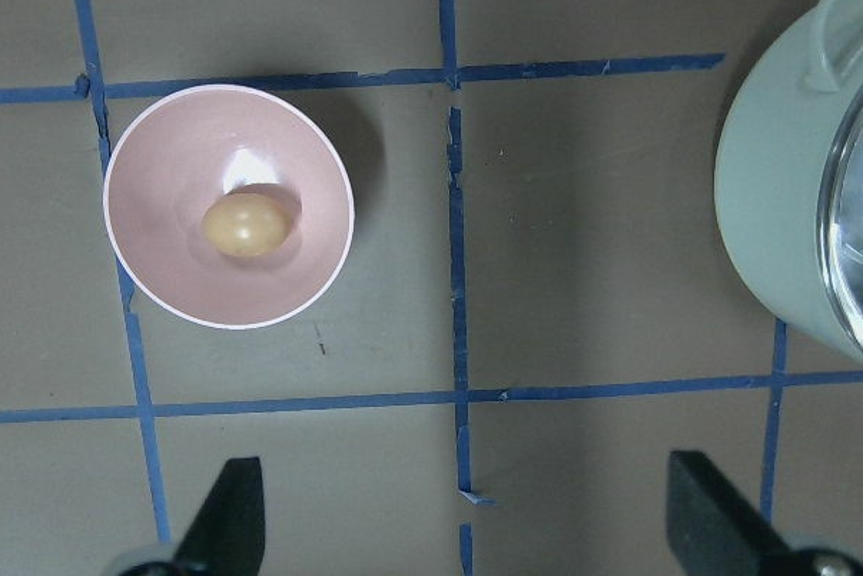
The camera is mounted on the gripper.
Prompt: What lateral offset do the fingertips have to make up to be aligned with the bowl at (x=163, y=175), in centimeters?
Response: Approximately 17.3 centimeters to the left.

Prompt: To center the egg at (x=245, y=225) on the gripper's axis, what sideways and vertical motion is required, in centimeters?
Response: Move 11.8 centimeters to the left and 3.5 centimeters up.

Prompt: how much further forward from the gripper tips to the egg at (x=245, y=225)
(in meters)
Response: About 0.273 meters.

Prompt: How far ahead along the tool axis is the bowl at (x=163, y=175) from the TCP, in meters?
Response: 0.282 meters along the approach axis.

